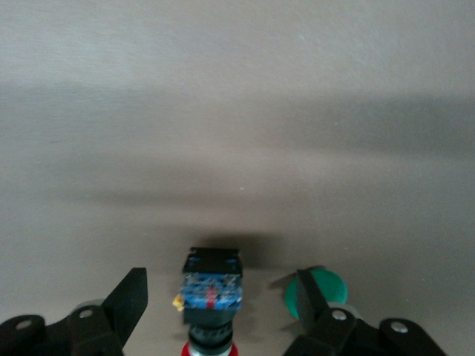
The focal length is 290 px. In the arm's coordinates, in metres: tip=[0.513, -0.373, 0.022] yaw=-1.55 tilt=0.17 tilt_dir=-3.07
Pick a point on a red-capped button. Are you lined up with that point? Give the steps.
Red-capped button: at (213, 294)
Where the gripper would land: (221, 287)
Offset right in the picture ~ -0.005 m
Offset up in the picture ~ -0.004 m
Picture right, in the arm's axes = (cos(yaw), sin(yaw)) = (cos(-1.55), sin(-1.55)) = (0.021, -1.000)
Picture up, in the arm's axes = (-sin(yaw), cos(yaw)) = (1.000, 0.021)
Move = offset right * picture right + offset up * picture up = -0.005 * (0.021, -1.000) + (-0.004) * (1.000, 0.021) = (-0.004, 0.005) m
Goal = tip + move = (0.513, -0.373) + (-0.004, 0.005) = (0.509, -0.368) m
Distance to move = sqrt((-0.004)**2 + 0.005**2) = 0.006 m
Lined up (within 0.02 m)? 0.006 < 0.02, so yes
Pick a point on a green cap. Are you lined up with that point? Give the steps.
Green cap: at (332, 285)
Where the gripper would land: (221, 287)
Offset right in the picture ~ 0.068 m
Offset up in the picture ~ -0.006 m
Picture right, in the arm's axes = (cos(yaw), sin(yaw)) = (cos(-1.55), sin(-1.55)) = (0.021, -1.000)
Picture up, in the arm's axes = (-sin(yaw), cos(yaw)) = (1.000, 0.021)
Move = offset right * picture right + offset up * picture up = 0.068 * (0.021, -1.000) + (-0.006) * (1.000, 0.021) = (-0.005, -0.068) m
Goal = tip + move = (0.513, -0.373) + (-0.005, -0.068) = (0.508, -0.441) m
Distance to move = sqrt((-0.005)**2 + (-0.068)**2) = 0.068 m
Lined up (within 0.02 m)? 0.068 >= 0.02, so no
